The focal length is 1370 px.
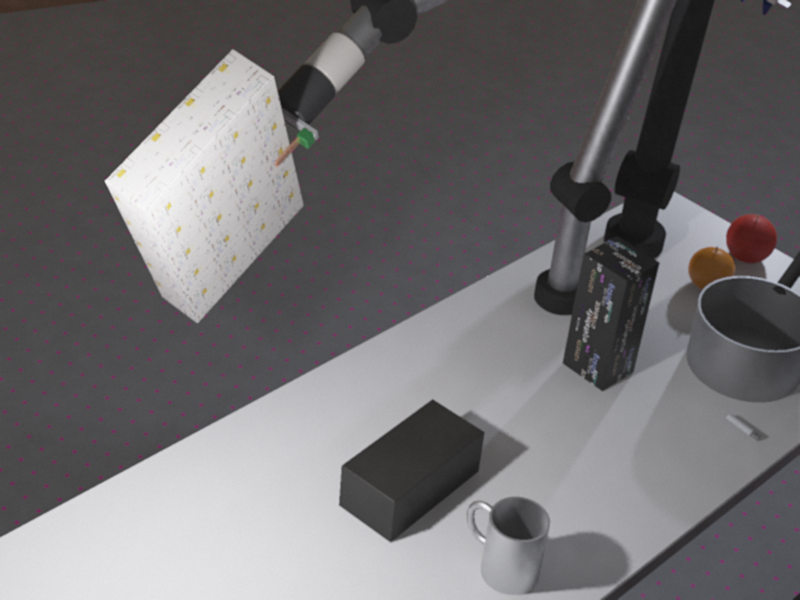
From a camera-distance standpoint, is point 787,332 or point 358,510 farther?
point 787,332

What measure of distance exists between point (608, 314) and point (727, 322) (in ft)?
0.932

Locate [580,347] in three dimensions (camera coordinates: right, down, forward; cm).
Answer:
(25.2, 6.6, 191.7)

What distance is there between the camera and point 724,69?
442.2cm

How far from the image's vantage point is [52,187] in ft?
11.863

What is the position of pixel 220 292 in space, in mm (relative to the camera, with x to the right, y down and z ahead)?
(-226, -9, 1731)

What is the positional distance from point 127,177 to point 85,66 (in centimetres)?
279.8

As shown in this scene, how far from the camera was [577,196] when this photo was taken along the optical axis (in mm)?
1916

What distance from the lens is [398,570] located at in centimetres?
163.7

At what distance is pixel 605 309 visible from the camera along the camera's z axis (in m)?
1.850

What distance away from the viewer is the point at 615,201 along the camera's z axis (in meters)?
3.766

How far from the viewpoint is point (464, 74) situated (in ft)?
13.997

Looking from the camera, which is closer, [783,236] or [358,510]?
[358,510]

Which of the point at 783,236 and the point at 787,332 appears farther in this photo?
the point at 783,236

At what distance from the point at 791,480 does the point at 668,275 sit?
3.310 feet

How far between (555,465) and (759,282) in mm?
448

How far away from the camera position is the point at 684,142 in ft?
13.262
